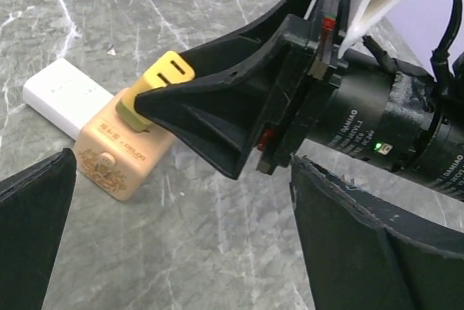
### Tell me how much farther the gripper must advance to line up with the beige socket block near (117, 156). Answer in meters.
0.070 meters.

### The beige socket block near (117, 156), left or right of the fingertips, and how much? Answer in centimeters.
5.1 centimeters to the left.

